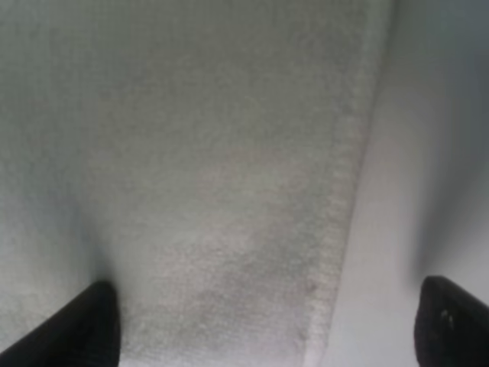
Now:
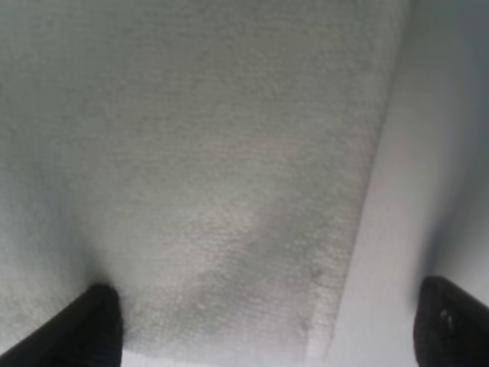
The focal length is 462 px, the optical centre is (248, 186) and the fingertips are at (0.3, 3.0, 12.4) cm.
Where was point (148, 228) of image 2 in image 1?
[152, 248]
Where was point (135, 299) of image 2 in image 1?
[140, 317]
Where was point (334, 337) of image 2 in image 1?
[328, 344]
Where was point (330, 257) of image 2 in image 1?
[322, 273]
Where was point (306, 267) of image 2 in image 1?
[301, 283]
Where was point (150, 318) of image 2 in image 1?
[154, 336]
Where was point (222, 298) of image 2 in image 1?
[223, 317]
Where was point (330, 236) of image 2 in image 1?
[322, 254]
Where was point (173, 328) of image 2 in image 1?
[177, 346]
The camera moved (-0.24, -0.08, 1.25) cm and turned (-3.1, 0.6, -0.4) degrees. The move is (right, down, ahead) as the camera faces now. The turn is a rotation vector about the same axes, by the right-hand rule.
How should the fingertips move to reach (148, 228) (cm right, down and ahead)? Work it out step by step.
In image 1: (152, 248)
Lens distortion: small
With the camera's turn undone = (152, 248) rotated by (3.1, -0.6, 0.4) degrees = (147, 222)
Disparity in y = 222 - 228 = -6 px, too small to triangulate
Depth ≈ 10.8 cm
Right of the camera = (x - centre x) · depth / focal length = (148 - 248) · 10.8 / 462 = -2.3 cm
Down from the camera = (y - centre y) · depth / focal length = (228 - 186) · 10.8 / 462 = 1.0 cm
From the fingertips = (right, down, depth) - fingertips = (-2.3, 1.0, 10.8) - (0.3, 3.0, 12.4) = (-2.6, -2.0, -1.6) cm
Between the fingers? no
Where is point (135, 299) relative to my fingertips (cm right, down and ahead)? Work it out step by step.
In image 1: (140, 317)
Lens distortion: small
With the camera's turn undone = (140, 317) rotated by (3.1, -0.6, 0.4) degrees = (136, 290)
Disparity in y = 290 - 299 = -9 px, too small to triangulate
Depth ≈ 11.5 cm
Right of the camera = (x - centre x) · depth / focal length = (135 - 248) · 11.5 / 462 = -2.8 cm
Down from the camera = (y - centre y) · depth / focal length = (299 - 186) · 11.5 / 462 = 2.8 cm
From the fingertips = (right, down, depth) - fingertips = (-2.8, 2.8, 11.5) - (0.3, 3.0, 12.4) = (-3.1, -0.2, -0.9) cm
Between the fingers? maybe
